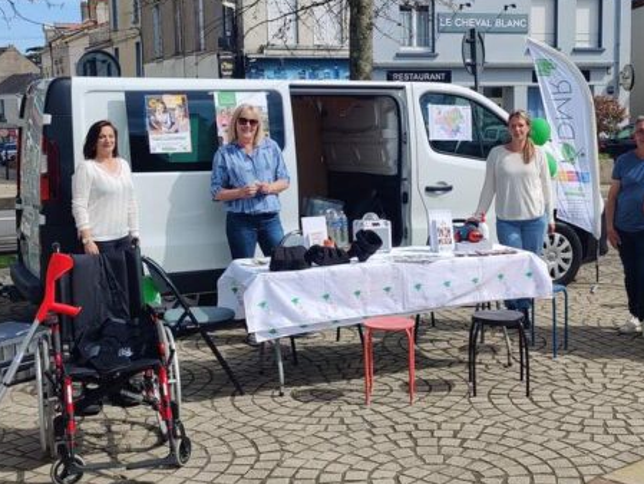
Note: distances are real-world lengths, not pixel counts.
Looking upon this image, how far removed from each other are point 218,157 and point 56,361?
2.62 metres

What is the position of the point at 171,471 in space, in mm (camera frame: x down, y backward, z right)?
(1122, -4527, -732)

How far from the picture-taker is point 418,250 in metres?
5.95

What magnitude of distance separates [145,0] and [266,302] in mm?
7874

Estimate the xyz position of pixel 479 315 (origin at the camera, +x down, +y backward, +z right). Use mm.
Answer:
(450, -5508, 969)

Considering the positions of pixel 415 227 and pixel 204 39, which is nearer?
pixel 415 227

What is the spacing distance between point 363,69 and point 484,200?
178 inches

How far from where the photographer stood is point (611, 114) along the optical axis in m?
26.3

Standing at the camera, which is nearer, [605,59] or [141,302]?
[141,302]

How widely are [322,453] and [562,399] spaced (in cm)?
161

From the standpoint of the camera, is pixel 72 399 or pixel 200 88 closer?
pixel 72 399

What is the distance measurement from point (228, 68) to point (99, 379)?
1554cm

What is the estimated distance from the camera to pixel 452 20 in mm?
25304

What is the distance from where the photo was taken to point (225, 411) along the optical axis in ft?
17.8

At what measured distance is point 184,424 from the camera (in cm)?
526

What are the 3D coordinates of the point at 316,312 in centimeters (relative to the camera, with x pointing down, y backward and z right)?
(41, -533, -3)

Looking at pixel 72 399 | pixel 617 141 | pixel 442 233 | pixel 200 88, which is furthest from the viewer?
pixel 617 141

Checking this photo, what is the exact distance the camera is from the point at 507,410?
5233 millimetres

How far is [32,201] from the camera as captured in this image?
22.8ft

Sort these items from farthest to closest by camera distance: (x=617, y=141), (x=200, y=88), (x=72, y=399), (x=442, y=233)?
1. (x=617, y=141)
2. (x=200, y=88)
3. (x=442, y=233)
4. (x=72, y=399)

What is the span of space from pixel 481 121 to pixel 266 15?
17.6m

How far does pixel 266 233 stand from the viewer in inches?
270

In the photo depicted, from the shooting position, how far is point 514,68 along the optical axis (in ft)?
94.8
